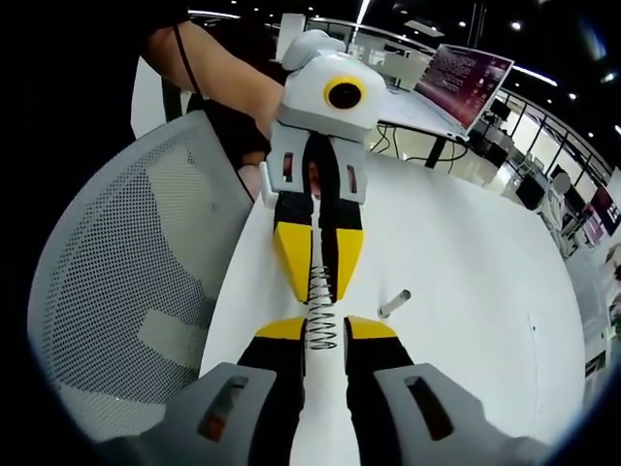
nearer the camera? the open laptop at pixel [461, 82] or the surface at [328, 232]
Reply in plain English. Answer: the surface at [328, 232]
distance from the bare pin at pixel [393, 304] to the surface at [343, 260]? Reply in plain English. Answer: Best guess: 11.2 cm.
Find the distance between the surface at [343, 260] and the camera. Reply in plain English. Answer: Approximately 13.4 cm.
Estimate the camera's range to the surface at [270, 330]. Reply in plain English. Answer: Approximately 8.9 cm.
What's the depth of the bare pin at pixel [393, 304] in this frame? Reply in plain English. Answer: Estimated at 20.3 cm.
